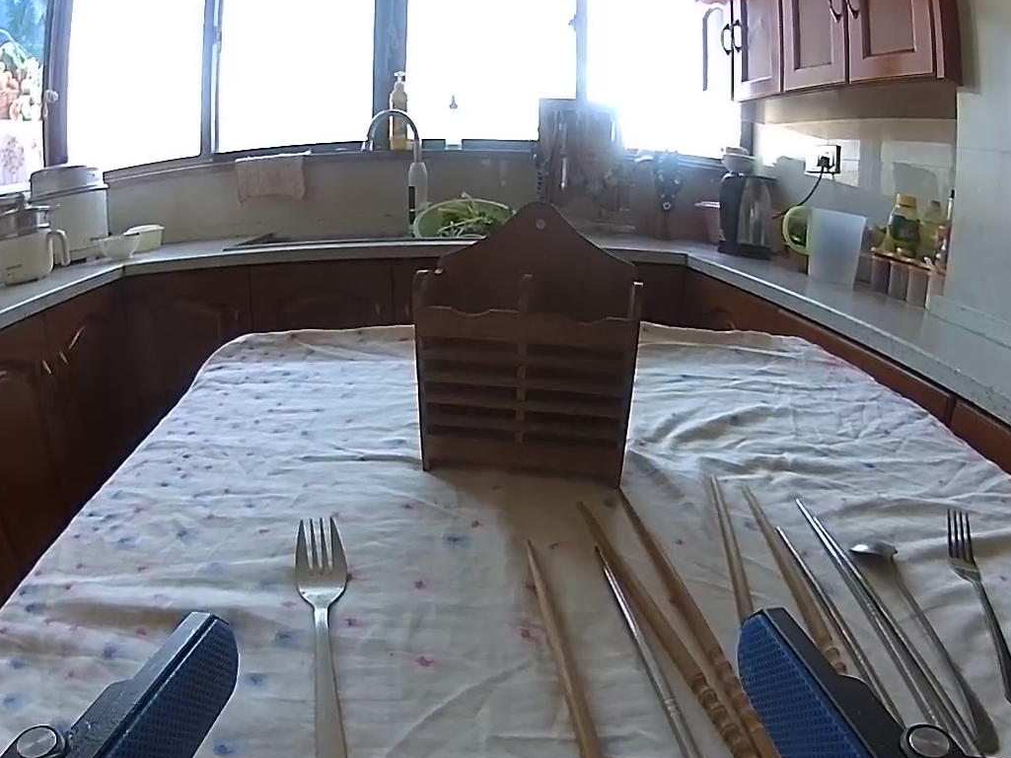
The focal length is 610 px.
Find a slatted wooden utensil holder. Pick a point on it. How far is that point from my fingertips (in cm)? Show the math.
Where the fingertips would meet: pixel (482, 597), depth: about 13.1 cm
Slatted wooden utensil holder: pixel (526, 323), depth: about 38.3 cm
Forward = object depth - fingertip depth = 38.3 - 13.1 = 25.2 cm
Right of the fingertips: about 2.8 cm
Down from the fingertips: about -10.8 cm
Straight-line distance = sqrt(forward^2 + right^2 + down^2) = sqrt(25.2^2 + 2.8^2 + (-10.8)^2) = 27.6 cm
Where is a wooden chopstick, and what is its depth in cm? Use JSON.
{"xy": [729, 728], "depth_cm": 21.8}
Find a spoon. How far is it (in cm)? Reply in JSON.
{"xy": [883, 555], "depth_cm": 32.1}
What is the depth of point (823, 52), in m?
1.060
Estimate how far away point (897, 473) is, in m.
0.429
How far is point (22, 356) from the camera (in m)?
0.940
